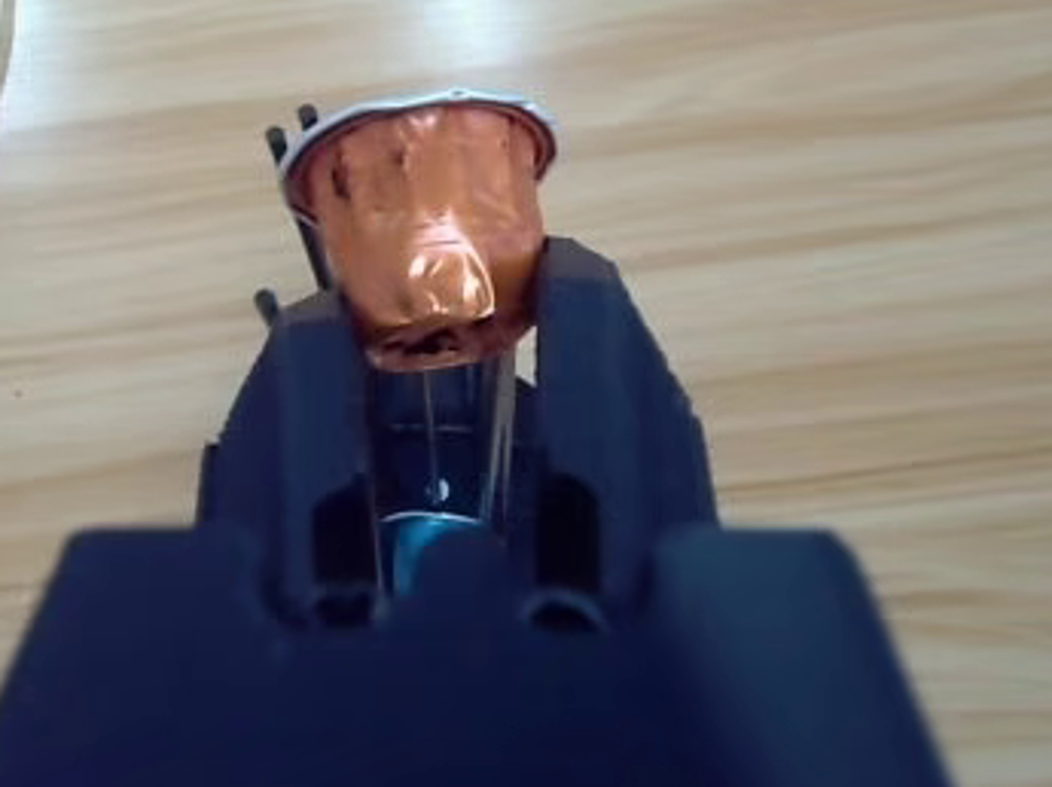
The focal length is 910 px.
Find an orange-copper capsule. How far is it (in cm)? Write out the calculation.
Location: (413, 187)
Endpoints: (409, 101), (449, 364)
Apparent span = √((449 − 409)² + (364 − 101)²) = 266 px
Physical span ≈ 3.3 cm
Depth = focal length × physical span ÷ apparent span = 910 × 3.3 ÷ 266 = 11.3 cm
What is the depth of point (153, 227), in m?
0.394
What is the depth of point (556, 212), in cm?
39.3
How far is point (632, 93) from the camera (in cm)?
42.0
